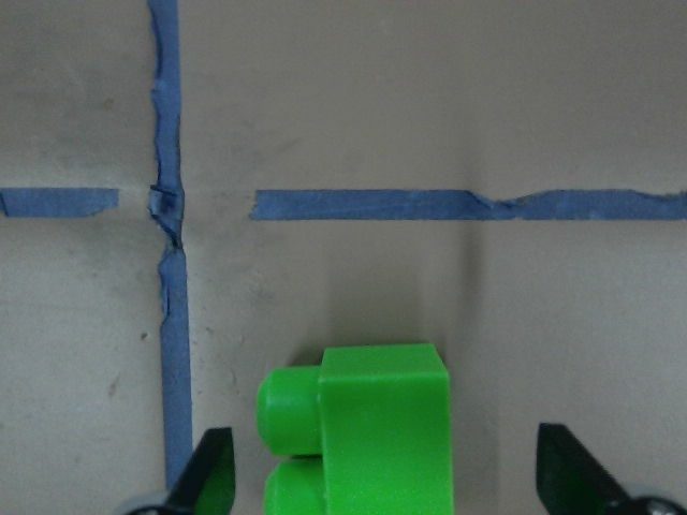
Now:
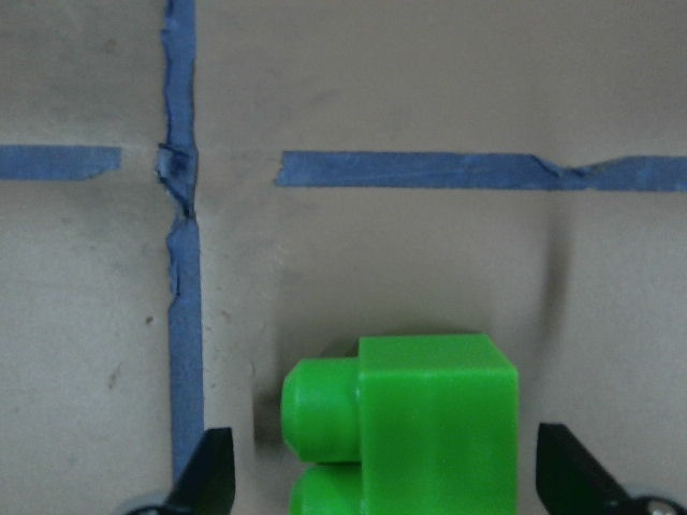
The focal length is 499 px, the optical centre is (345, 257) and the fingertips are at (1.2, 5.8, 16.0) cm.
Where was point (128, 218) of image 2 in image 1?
[125, 249]
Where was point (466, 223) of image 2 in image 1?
[412, 249]
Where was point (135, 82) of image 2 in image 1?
[130, 133]
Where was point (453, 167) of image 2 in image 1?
[401, 202]
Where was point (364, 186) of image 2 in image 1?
[326, 218]
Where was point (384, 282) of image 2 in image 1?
[344, 299]
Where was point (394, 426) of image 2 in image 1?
[348, 423]
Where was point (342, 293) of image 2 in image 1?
[309, 309]
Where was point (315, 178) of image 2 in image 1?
[284, 213]
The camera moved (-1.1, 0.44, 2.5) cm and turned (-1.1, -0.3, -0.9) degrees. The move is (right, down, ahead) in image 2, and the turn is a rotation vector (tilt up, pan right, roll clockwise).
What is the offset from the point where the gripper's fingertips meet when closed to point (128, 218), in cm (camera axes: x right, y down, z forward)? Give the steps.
In image 1: (125, 249)
Lens distortion: small
Corrected for the turn = (125, 249) rotated by (1.1, 0.3, 0.9) degrees = (128, 236)
Shift in y = 236 - 218 = 18 px
Pixels from centre = 236 - 257 = -21 px
Depth = (focal length * move down - pixels from centre * move ahead) / shift = (499 * 0.44 - (-21) * 2.5) / 18 = (219.56 - (-52.5)) / 18 = 272.06 / 18 = 15.1 cm
Right of the camera = (x - centre x) * depth / focal length = (128 - 345) * 15.1 / 499 = -6.6 cm
Down from the camera = (y - centre y) * depth / focal length = (218 - 257) * 15.1 / 499 = -1.2 cm
From the fingertips = (right, down, depth) - fingertips = (-6.6, -1.2, 15.1) - (1.2, 5.8, 16.0) = (-7.8, -7.0, -0.9) cm
Between the fingers? no
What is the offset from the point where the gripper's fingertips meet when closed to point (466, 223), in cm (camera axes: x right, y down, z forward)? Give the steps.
In image 1: (412, 249)
Lens distortion: small
Corrected for the turn = (412, 249) rotated by (1.1, 0.3, 0.9) degrees = (415, 240)
Shift in x = 415 - 466 = -51 px
Pixels from centre = 415 - 345 = 70 px
Depth = (focal length * move right - pixels from centre * move ahead) / shift = (499 * (-1.1) - 70 * 2.5) / (-51) = (-548.9 - 175) / (-51) = -723.9 / (-51) = 14.2 cm
Right of the camera = (x - centre x) * depth / focal length = (466 - 345) * 14.2 / 499 = 3.4 cm
Down from the camera = (y - centre y) * depth / focal length = (223 - 257) * 14.2 / 499 = -1.0 cm
From the fingertips = (right, down, depth) - fingertips = (3.4, -1.0, 14.2) - (1.2, 5.8, 16.0) = (2.2, -6.8, -1.8) cm
Between the fingers? no
